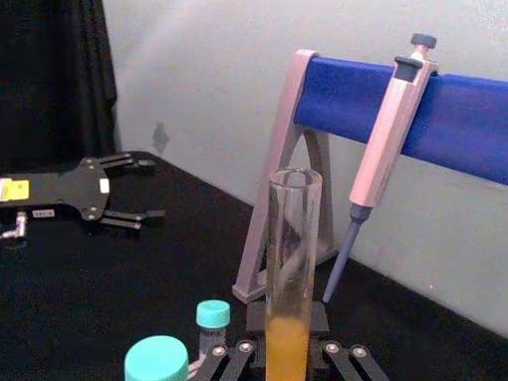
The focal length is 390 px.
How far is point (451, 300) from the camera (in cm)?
45.1
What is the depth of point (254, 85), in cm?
60.4
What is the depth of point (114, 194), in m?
0.69
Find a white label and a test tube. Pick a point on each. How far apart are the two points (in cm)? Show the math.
White label: pixel (38, 213), depth: about 36.3 cm
Test tube: pixel (304, 194), depth: about 11.2 cm
Gap across the image: about 22.5 cm
Depth gap = 36.3 - 11.2 = 25.1 cm
Distance = sqrt(gap across the image^2 + depth gap^2) = sqrt(22.5^2 + 25.1^2) = 33.7 cm
